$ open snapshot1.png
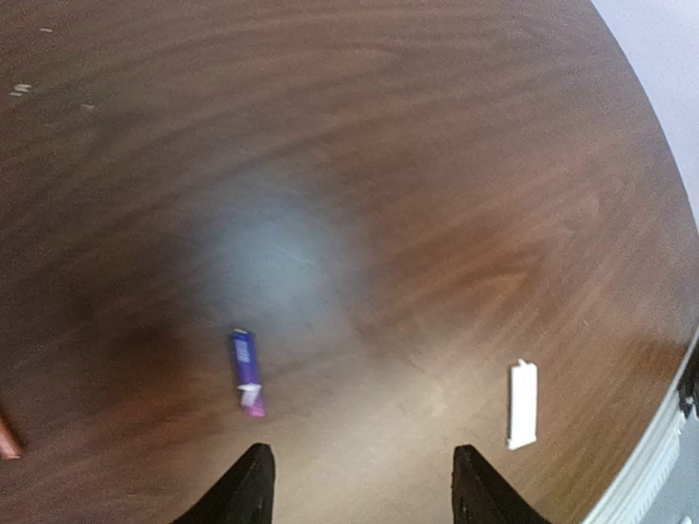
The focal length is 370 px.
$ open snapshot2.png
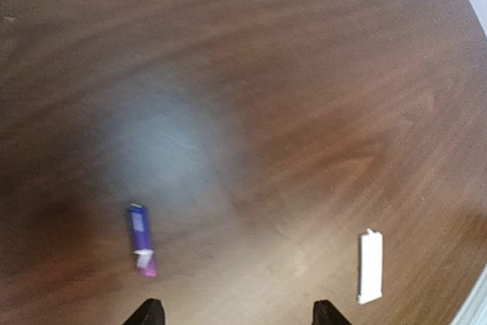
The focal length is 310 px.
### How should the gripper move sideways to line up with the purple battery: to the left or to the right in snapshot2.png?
left

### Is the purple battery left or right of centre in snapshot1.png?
left

